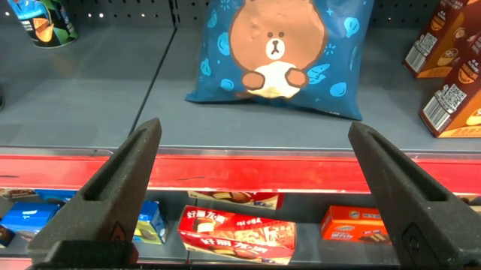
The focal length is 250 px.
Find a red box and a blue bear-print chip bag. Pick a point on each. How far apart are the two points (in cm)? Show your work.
Red box: pixel (237, 229), depth ≈ 53.1 cm
Blue bear-print chip bag: pixel (278, 52), depth ≈ 23.6 cm
Gap across the image ≈ 28.5 cm
Depth gap = 53.1 - 23.6 = 29.5 cm
Distance = √(gap across the image² + depth gap²) = √(28.5² + 29.5²) = 41.0 cm
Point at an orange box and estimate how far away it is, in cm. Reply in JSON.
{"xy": [353, 223], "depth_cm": 58.1}
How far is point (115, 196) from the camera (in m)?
0.075
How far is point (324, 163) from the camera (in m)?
0.266
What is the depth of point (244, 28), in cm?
22.7
